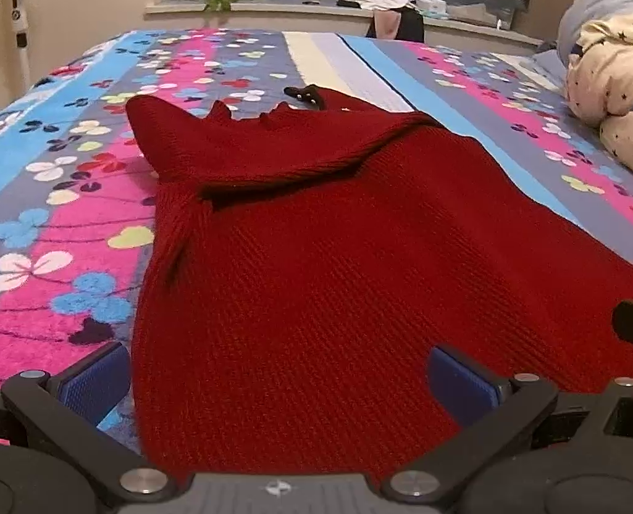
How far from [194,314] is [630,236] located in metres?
0.559

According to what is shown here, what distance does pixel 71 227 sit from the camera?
412 mm

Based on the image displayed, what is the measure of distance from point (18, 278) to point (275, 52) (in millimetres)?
1026

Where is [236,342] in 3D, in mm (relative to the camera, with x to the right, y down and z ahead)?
(-52, 57, 296)

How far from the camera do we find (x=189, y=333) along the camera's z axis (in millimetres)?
294

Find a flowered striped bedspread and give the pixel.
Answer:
(18, 219)

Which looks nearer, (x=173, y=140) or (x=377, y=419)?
(x=377, y=419)

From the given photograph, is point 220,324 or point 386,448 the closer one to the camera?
point 386,448

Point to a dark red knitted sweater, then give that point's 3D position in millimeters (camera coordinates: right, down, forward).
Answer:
(326, 268), at (9, 10, 379)

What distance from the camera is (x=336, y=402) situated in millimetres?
270

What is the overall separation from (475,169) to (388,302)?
0.270 metres

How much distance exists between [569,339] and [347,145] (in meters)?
0.331

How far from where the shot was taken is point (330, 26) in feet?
6.340

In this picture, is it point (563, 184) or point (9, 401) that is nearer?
point (9, 401)

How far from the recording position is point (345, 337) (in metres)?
0.316

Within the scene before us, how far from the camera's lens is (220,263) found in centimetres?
36.5

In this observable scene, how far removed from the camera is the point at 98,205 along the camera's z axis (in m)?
0.452

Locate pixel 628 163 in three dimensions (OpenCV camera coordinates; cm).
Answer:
(64.0, -17.8, 76.3)

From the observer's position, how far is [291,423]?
253 mm
